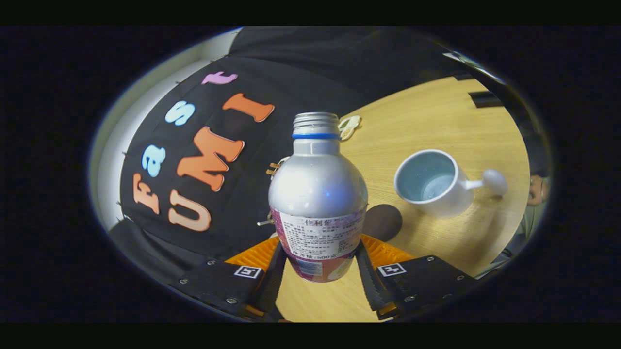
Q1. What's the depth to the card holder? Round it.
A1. Not in this picture

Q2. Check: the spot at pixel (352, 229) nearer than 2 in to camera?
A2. No

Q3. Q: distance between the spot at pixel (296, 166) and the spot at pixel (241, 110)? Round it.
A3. Approx. 26 in

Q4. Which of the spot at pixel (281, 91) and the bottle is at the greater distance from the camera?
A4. The spot at pixel (281, 91)

